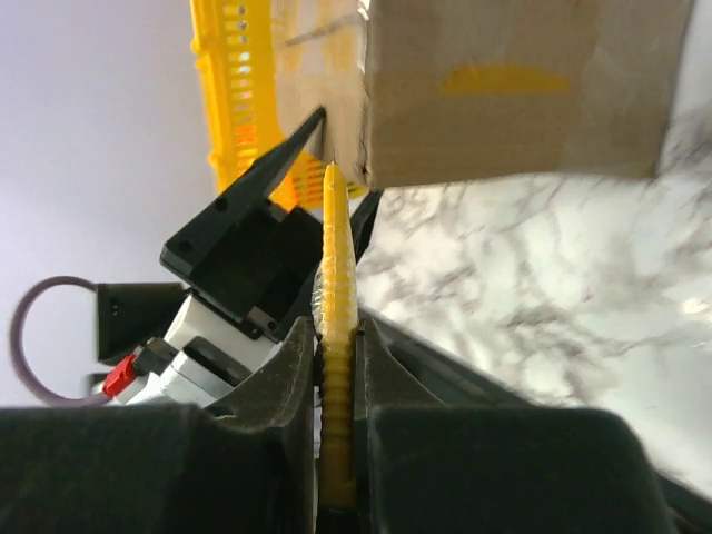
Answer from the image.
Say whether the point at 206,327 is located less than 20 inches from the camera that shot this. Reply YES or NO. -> YES
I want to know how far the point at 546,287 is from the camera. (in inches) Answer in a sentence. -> Measured from the camera, the point at 546,287 is 14.0 inches away.
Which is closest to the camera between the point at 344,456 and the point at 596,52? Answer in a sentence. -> From the camera's viewpoint, the closer of the point at 344,456 and the point at 596,52 is the point at 344,456.
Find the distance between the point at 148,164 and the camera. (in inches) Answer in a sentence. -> Looking through the camera, the point at 148,164 is about 34.0 inches away.
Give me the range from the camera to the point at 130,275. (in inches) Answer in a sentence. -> The camera sees the point at 130,275 at a depth of 34.6 inches.
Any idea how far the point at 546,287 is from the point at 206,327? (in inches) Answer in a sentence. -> A straight line from the point at 546,287 to the point at 206,327 would be 10.4 inches long.
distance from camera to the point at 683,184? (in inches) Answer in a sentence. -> Relative to the camera, the point at 683,184 sits at a depth of 9.4 inches.
